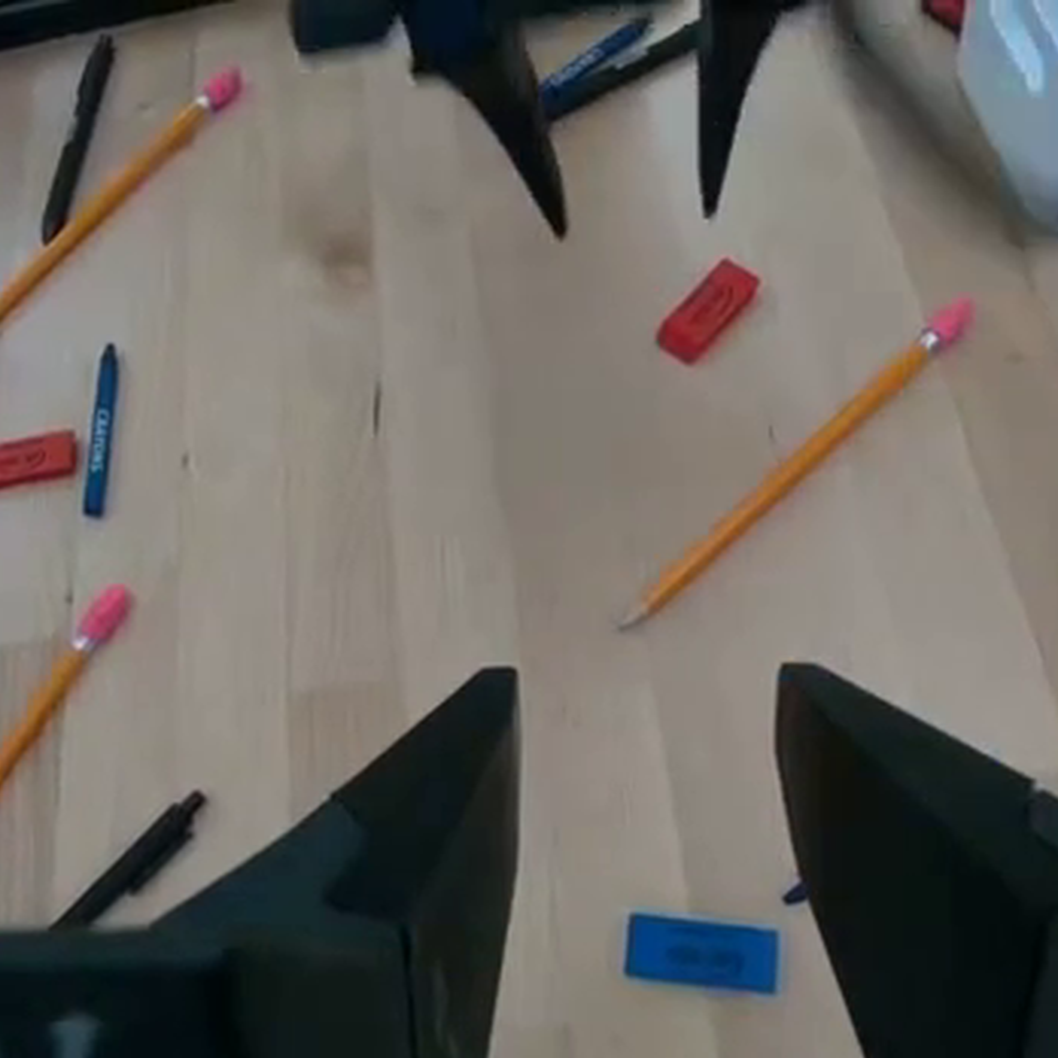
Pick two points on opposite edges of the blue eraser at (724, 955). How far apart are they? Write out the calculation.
Real size ≈ 5.2 cm
Edge pixels: (624, 943), (780, 963)
Size in pixels = √((780 − 624)² + (963 − 943)²) = 157 px
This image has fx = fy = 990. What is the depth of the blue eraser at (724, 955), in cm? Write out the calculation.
Distance from the camera = focal length × real size ÷ size in pixels = 990 × 5.2 ÷ 157 = 32.8 cm
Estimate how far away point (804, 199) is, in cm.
45.4
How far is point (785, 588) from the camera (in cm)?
38.1
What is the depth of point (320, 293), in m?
0.468
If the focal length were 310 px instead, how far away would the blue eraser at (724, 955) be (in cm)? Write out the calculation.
Distance from the camera = focal length × real size ÷ size in pixels = 310 × 5.2 ÷ 157 = 10.3 cm
